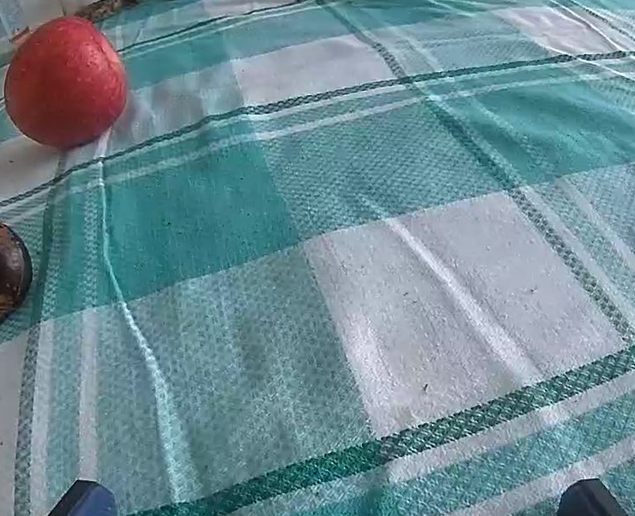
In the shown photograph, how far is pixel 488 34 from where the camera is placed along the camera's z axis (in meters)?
0.288

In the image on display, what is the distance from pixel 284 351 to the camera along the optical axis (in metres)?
0.144

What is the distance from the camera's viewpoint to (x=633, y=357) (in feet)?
0.413

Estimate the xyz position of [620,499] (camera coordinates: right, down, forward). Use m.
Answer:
(0.072, 0.054, 0.099)

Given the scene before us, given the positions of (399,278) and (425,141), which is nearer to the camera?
(399,278)

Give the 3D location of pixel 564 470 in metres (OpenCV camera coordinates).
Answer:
(0.059, 0.049, 0.108)

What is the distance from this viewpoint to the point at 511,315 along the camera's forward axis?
0.143m

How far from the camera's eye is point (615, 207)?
171 mm

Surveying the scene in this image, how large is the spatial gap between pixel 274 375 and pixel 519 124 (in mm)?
154

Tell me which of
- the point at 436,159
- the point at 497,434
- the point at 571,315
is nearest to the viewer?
the point at 497,434

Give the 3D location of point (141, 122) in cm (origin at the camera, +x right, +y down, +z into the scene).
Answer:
(-9.1, -7.2, 25.8)

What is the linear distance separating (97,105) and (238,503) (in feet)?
0.662

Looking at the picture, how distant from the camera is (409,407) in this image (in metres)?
0.125

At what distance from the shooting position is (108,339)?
0.156 meters

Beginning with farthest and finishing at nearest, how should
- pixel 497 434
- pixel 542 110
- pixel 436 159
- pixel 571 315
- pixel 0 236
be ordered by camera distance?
pixel 542 110 → pixel 436 159 → pixel 0 236 → pixel 571 315 → pixel 497 434

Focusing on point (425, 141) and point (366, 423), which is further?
point (425, 141)

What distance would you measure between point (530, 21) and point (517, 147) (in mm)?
161

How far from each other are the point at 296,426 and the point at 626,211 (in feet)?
0.457

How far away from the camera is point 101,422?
13.4 cm

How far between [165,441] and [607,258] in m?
0.145

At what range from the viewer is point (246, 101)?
0.252 meters

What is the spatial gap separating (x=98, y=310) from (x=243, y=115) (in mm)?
120

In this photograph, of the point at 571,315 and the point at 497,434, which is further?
the point at 571,315
